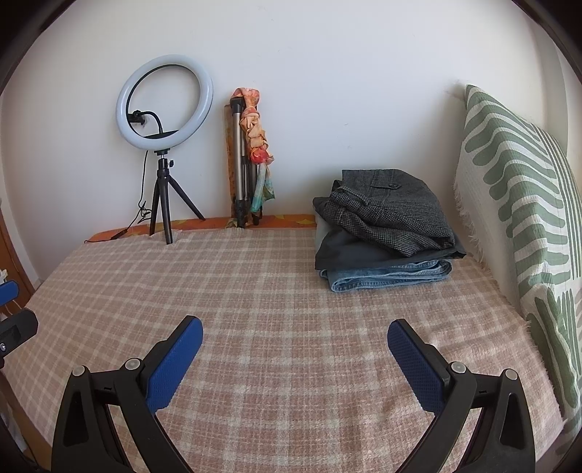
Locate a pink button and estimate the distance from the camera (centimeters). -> This photo doesn't show any pink button.
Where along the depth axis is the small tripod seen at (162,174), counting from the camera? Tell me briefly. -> Looks like 44 centimetres.
